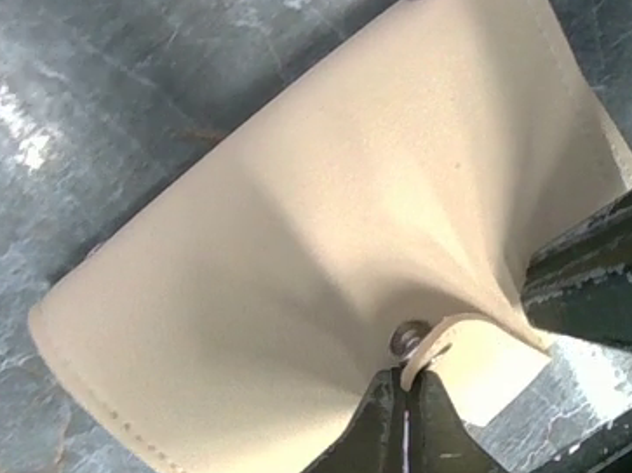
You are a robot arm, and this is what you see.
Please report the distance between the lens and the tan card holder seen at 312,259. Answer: Close to 138 mm.
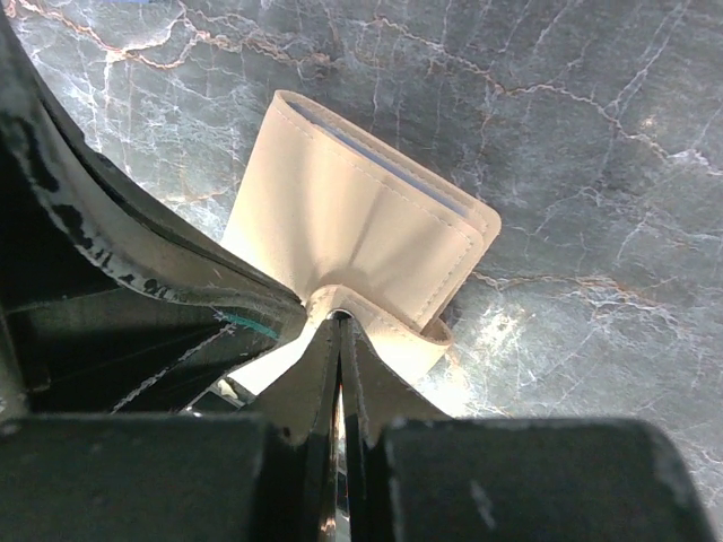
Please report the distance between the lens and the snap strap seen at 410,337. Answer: Close to 147 mm.
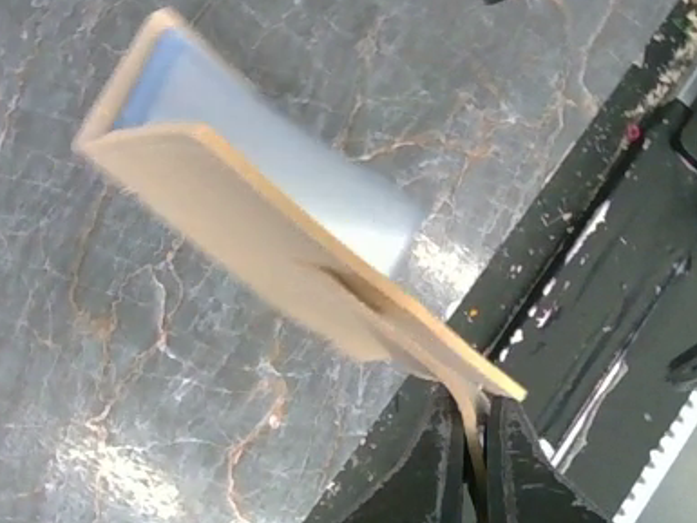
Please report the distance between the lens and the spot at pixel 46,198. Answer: Close to 394 mm.
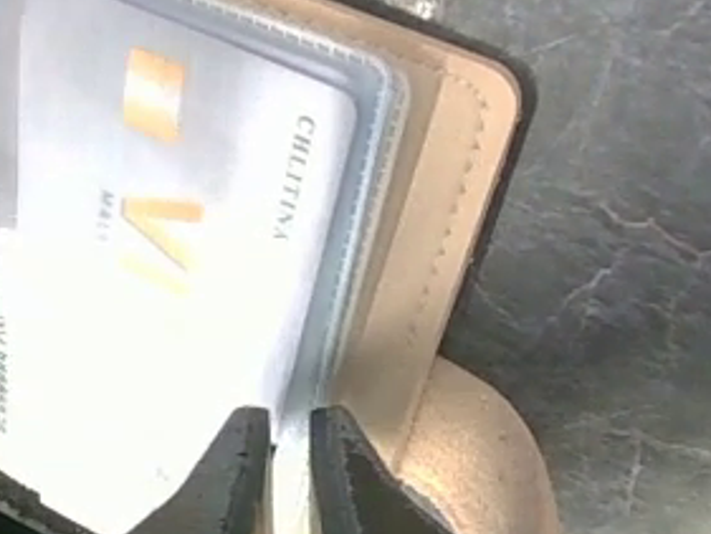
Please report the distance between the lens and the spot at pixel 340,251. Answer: Close to 141 mm.
